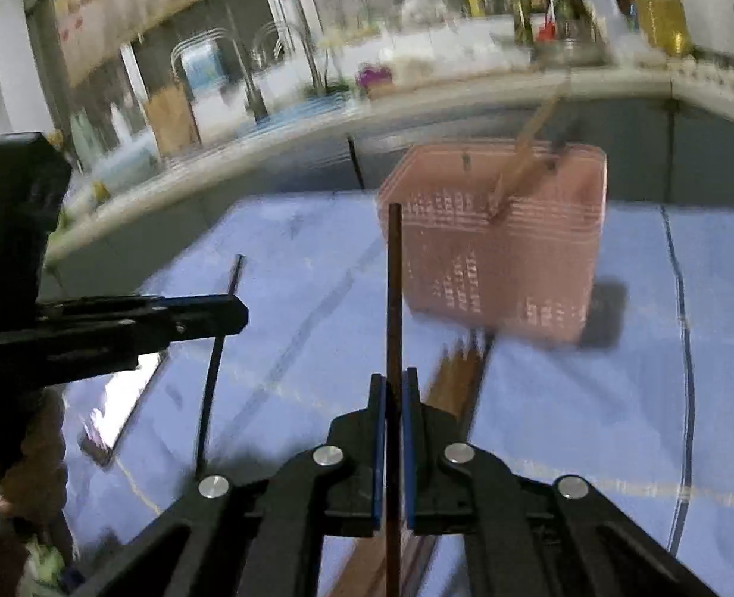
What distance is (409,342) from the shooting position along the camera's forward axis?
0.980 ft

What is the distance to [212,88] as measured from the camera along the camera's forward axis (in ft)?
3.45

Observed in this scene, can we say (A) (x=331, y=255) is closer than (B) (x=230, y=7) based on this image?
Yes

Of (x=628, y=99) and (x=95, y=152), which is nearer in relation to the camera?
(x=628, y=99)

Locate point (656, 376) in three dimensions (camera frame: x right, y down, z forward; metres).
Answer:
(0.203, 0.056, 0.196)

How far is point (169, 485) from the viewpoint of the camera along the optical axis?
25.1 centimetres

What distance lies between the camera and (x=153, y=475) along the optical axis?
26.2 cm

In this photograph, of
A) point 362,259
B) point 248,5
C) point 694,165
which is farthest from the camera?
point 248,5

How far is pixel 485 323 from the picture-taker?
0.28m

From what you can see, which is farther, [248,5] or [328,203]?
[248,5]

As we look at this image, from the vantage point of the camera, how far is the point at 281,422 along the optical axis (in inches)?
10.78

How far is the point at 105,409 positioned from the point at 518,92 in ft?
2.72

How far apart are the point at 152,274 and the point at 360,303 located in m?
0.81

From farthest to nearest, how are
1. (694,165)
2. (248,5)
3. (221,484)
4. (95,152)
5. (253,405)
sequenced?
1. (95,152)
2. (248,5)
3. (694,165)
4. (253,405)
5. (221,484)

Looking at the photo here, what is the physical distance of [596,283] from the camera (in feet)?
0.93

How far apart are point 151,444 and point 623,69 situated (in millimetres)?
1116

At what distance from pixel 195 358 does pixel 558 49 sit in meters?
0.96

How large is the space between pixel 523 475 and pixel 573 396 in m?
0.07

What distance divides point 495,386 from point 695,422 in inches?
5.97

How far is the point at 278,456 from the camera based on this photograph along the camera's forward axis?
250 millimetres

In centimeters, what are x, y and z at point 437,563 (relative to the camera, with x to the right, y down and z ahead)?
(3.8, 15.2, 16.7)

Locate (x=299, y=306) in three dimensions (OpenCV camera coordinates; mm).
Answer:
(-69, 8, 374)

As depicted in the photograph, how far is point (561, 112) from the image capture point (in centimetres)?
59.0
